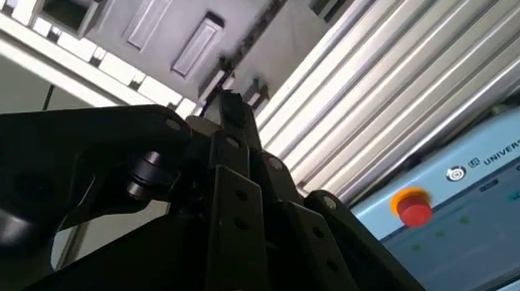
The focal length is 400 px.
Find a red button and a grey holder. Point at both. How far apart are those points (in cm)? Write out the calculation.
Red button: at (414, 211), depth ≈ 36.6 cm
Grey holder: at (75, 18), depth ≈ 30.0 cm
Offset across the image ≈ 33.1 cm
Depth offset = 36.6 − 30.0 = 6.6 cm
Straight-line distance = √(offset across the image² + depth offset²) = √(33.1² + 6.6²) = 33.8 cm
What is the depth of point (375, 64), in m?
0.345
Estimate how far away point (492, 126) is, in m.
0.341
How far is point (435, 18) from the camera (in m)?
0.322
